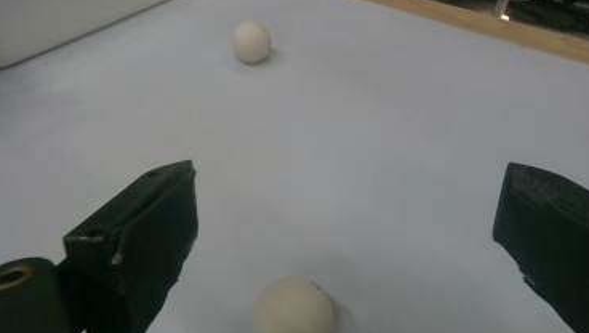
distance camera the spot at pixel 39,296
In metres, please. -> 0.056 metres
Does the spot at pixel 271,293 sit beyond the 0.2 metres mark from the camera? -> no
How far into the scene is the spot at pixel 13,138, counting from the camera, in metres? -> 0.306 metres
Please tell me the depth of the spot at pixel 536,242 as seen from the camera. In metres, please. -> 0.074 metres
